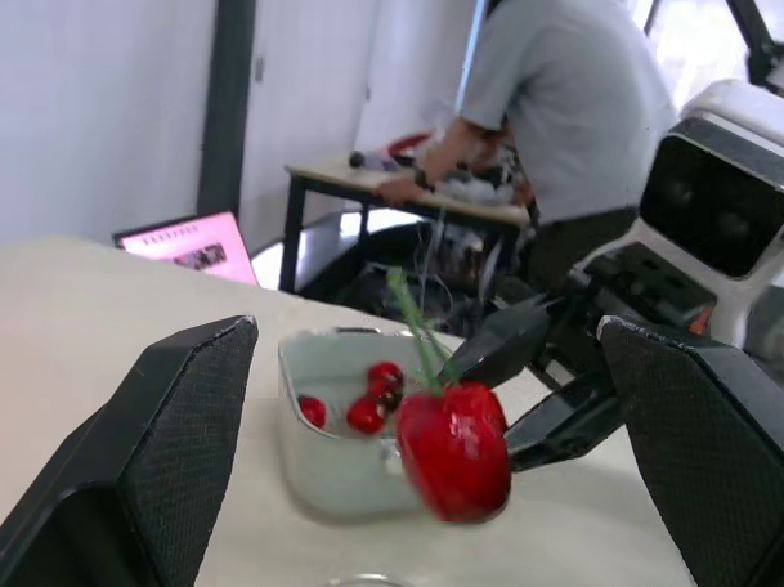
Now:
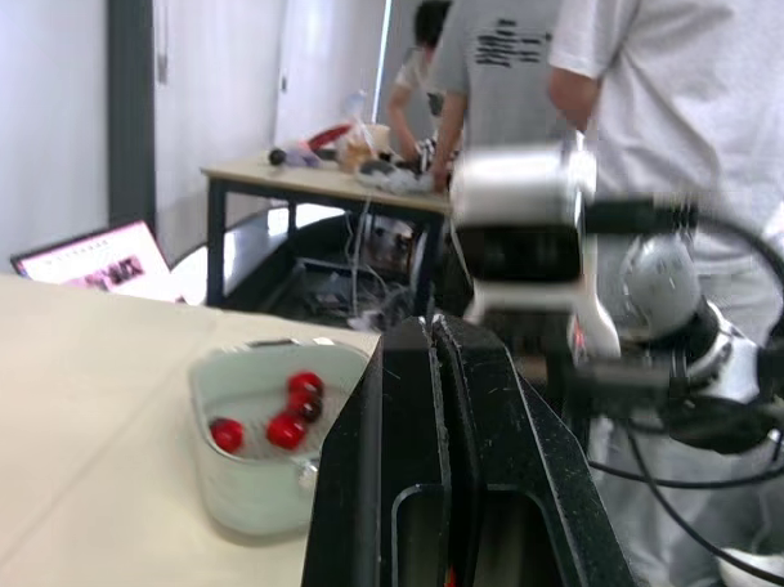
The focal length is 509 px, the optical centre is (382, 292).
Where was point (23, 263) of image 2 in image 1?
[124, 240]
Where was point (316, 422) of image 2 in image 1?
[395, 410]
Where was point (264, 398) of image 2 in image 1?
[345, 383]
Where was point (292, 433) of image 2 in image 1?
[372, 418]
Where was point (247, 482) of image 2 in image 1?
[333, 457]
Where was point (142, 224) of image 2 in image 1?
[228, 214]
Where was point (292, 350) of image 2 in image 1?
[375, 339]
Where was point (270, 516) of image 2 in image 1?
[350, 496]
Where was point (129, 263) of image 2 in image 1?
[214, 249]
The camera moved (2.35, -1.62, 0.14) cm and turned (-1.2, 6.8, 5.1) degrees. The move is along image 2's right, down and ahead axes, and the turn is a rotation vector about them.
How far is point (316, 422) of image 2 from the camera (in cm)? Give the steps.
Same point in image 1: (395, 410)
Lens distortion: small
Corrected for the turn = (395, 410) rotated by (1.2, -6.8, -5.1) degrees = (345, 400)
Parallax in x = 345 - 316 = 29 px
Pixels from centre = 345 - 382 = -37 px
Depth = (focal length * move right - pixels from centre * move ahead) / parallax = (509 * 2.35 - (-37) * 0.14) / 29 = (1196.15 - (-5.18)) / 29 = 1201.33 / 29 = 41.4 cm
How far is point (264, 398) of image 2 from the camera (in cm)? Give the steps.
Same point in image 1: (345, 383)
Lens distortion: small
Corrected for the turn = (345, 383) rotated by (1.2, -6.8, -5.1) degrees = (292, 379)
Parallax in x = 292 - 264 = 28 px
Pixels from centre = 292 - 382 = -90 px
Depth = (focal length * move right - pixels from centre * move ahead) / parallax = (509 * 2.35 - (-90) * 0.14) / 28 = (1196.15 - (-12.6)) / 28 = 1208.75 / 28 = 43.2 cm
